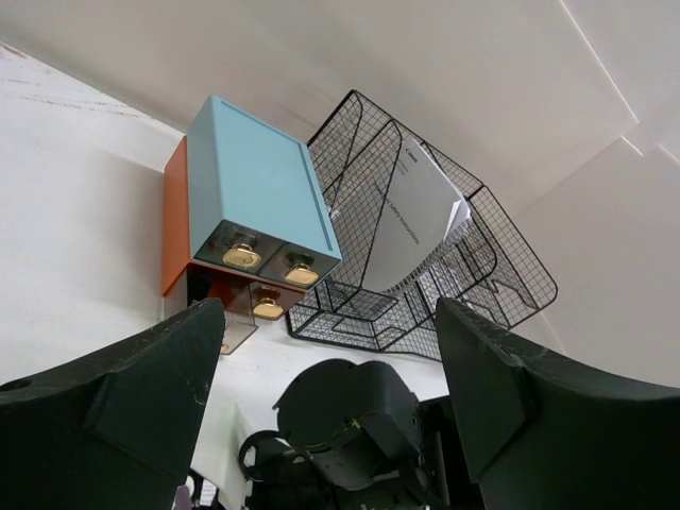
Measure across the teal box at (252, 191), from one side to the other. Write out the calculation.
Real size ≈ 17.3 cm
Opposite edges: (188, 193), (320, 190)
Apparent size = √((320 − 188)² + (193 − 190)²) = 132 px
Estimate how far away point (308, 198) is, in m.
0.547
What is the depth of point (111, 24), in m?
0.590
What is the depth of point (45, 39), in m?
0.588
